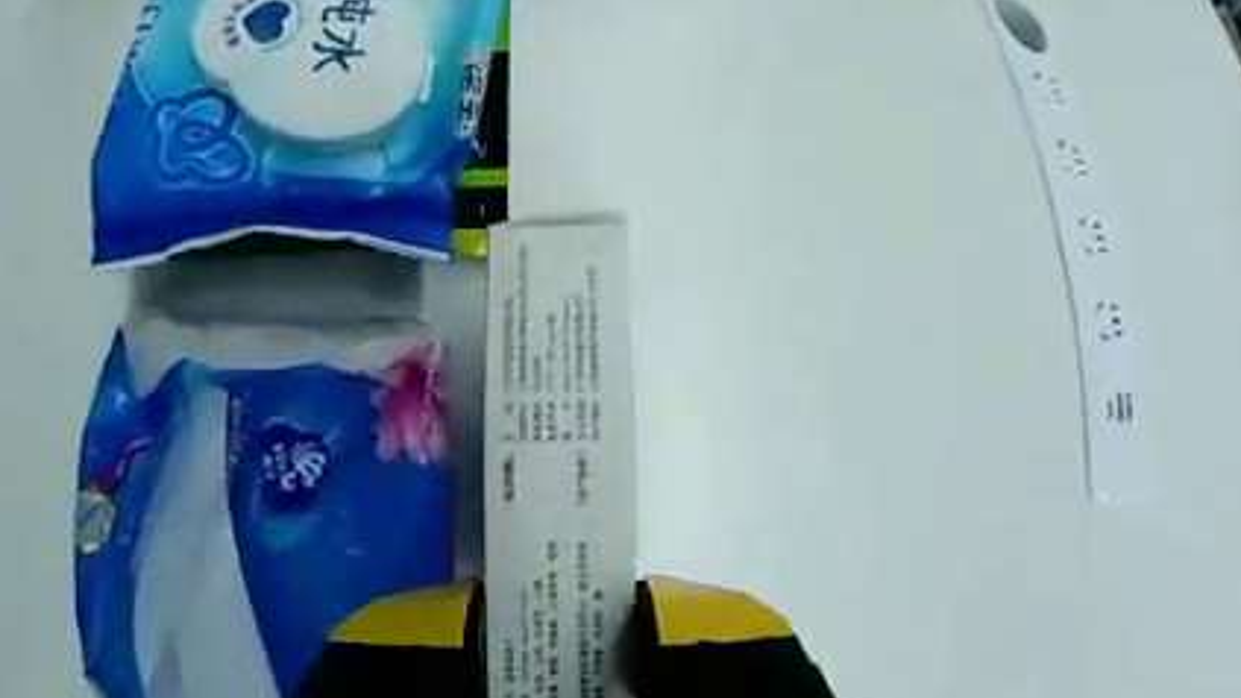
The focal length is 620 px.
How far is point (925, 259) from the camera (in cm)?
20.2
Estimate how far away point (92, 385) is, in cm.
16.1
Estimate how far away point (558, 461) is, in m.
0.111
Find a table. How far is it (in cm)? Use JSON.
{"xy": [855, 324], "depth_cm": 19.3}
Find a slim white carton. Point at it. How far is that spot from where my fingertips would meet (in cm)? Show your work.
Where the fingertips would meet: at (611, 564), depth ≈ 12.8 cm
Slim white carton: at (561, 470), depth ≈ 11.1 cm
Ahead = object depth − fingertip depth = 11.1 − 12.8 = -1.7 cm
Right of the fingertips ≈ -1.1 cm
Down from the fingertips ≈ -2.6 cm
Straight-line distance = √(ahead² + right² + down²) = √((-1.7)² + (-1.1)² + (-2.6)²) = 3.3 cm
